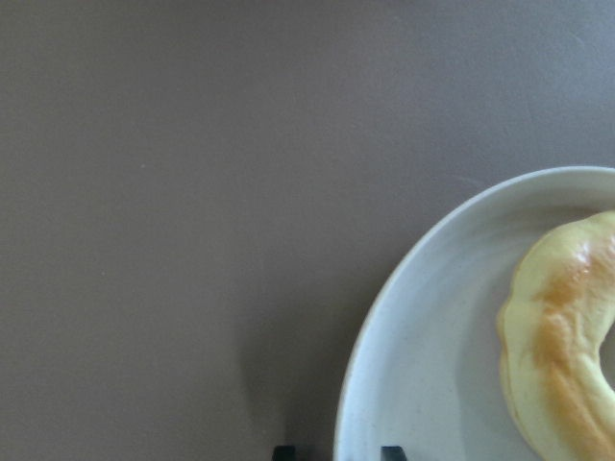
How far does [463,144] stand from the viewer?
7.23 inches

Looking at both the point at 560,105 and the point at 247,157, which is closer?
the point at 247,157

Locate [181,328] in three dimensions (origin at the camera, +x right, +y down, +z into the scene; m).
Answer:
(-0.044, 0.033, 0.154)

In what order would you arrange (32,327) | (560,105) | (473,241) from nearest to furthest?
(32,327) < (473,241) < (560,105)

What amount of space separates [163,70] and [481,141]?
0.423 feet

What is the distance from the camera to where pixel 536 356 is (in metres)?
0.15

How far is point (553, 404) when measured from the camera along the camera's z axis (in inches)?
5.81

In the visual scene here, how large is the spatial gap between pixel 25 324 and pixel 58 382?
2.2 cm

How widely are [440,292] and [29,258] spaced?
14.5 cm

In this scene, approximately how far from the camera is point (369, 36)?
0.600ft

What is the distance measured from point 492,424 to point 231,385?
0.10 metres

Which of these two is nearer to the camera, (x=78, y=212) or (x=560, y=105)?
(x=78, y=212)

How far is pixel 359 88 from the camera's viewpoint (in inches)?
7.04

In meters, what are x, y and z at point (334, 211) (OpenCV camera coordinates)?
(0.010, -0.008, 0.170)

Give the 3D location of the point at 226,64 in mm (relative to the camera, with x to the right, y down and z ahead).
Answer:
(-31, -64, 170)

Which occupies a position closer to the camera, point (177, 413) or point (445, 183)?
point (177, 413)

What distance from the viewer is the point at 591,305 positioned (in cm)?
15.2

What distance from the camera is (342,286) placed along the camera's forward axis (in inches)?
6.56

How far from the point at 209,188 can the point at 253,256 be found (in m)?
0.03

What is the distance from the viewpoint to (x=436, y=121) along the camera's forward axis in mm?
183

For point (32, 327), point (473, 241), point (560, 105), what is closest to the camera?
point (32, 327)

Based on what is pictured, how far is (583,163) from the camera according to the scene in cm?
19.3

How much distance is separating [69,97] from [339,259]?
113mm
